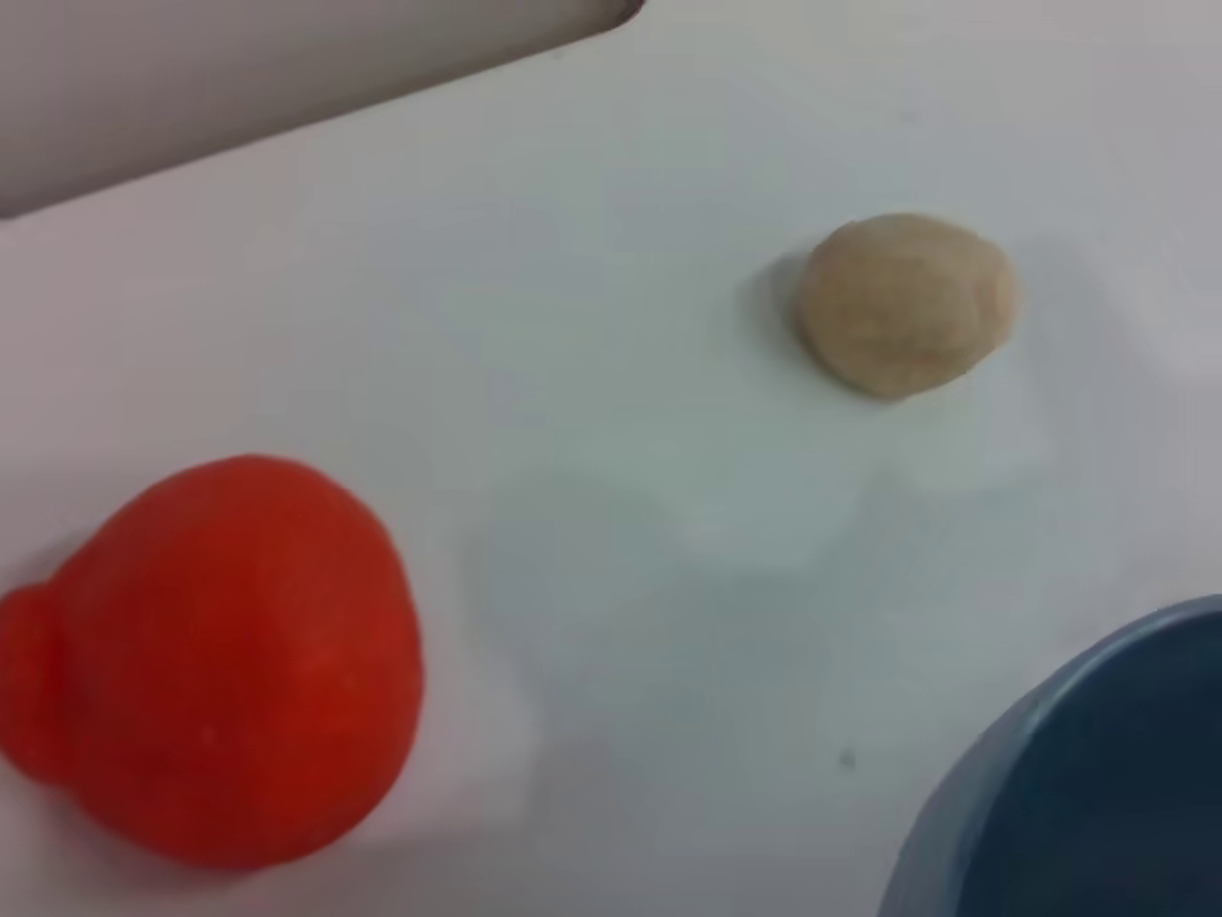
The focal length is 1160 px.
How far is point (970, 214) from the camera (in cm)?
42.4
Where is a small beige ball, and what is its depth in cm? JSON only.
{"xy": [907, 302], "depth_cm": 34.4}
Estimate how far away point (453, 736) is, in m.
0.281
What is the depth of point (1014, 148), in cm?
44.9
